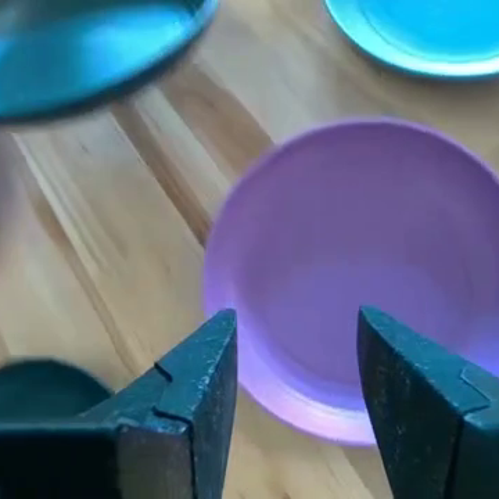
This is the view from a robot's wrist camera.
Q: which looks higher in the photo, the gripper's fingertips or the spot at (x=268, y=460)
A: the gripper's fingertips
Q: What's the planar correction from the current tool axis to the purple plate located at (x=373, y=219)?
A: right by 66 mm / down by 30 mm
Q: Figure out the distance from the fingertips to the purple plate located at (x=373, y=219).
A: 205 mm
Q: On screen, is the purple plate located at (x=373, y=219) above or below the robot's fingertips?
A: above
